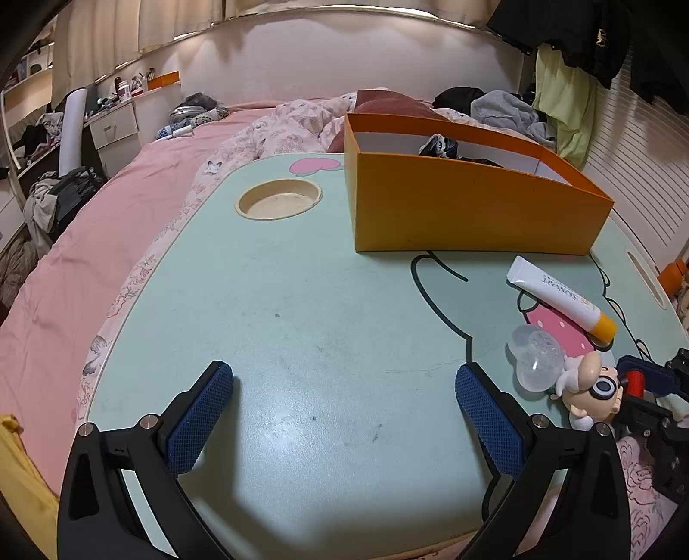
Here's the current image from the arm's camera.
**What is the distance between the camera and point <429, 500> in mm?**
76 mm.

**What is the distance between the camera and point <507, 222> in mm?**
153 mm.

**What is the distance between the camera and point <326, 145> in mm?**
638 mm.

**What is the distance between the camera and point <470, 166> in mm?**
123 mm.

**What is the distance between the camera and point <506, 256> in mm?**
173 mm.

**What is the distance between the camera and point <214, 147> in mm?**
753 mm.

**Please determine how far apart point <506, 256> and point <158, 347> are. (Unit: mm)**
240 mm.

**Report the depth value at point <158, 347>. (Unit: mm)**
120 mm.

